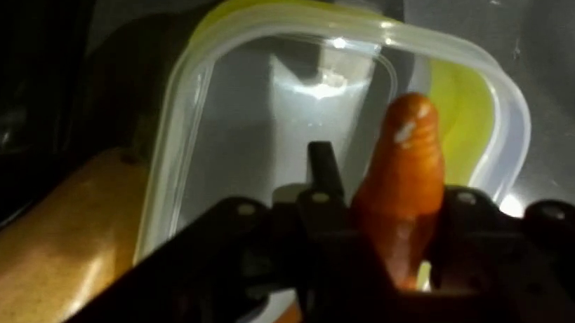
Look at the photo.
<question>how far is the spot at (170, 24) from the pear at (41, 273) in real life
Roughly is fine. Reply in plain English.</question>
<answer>They're about 10 cm apart.</answer>
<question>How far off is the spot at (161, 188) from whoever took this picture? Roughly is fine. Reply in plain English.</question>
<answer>It's 17 cm away.</answer>
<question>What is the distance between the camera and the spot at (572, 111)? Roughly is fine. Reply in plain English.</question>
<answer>The depth is 25 cm.</answer>
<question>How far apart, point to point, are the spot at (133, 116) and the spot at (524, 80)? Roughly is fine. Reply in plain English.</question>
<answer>Straight line: 18 cm.</answer>
